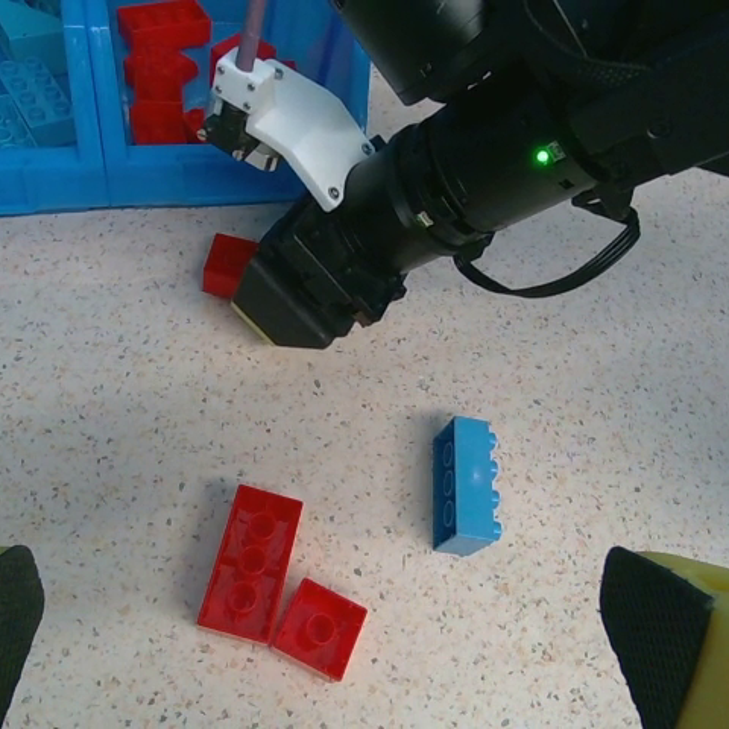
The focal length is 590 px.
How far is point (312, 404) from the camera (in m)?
0.331
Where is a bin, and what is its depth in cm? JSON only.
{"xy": [102, 107], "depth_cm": 30.2}
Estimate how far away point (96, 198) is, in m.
0.336
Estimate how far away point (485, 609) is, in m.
0.291
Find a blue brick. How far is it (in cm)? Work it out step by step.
Position in the image: (465, 483)
Edge pixels: (467, 418), (467, 555)
Span in the image = 555 − 418 = 137 px
Physical span ≈ 6.8 cm
Distance from the camera = focal length × physical span / span in the image = 590 × 6.8 / 137 = 29.3 cm
